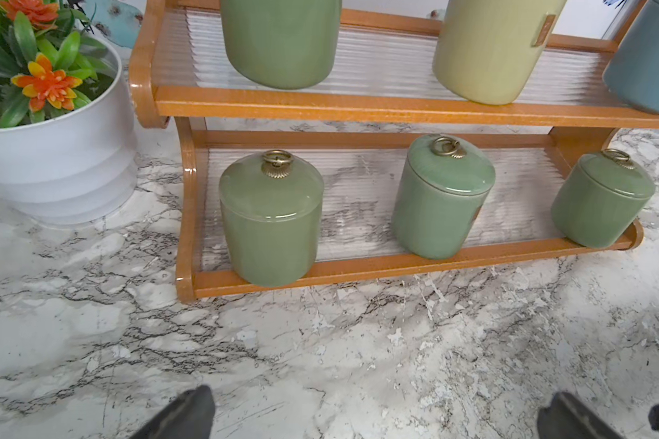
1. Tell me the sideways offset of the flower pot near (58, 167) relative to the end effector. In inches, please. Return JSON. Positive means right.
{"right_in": -8.9}
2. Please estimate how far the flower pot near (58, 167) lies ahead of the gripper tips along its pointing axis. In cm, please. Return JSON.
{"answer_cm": 17.5}
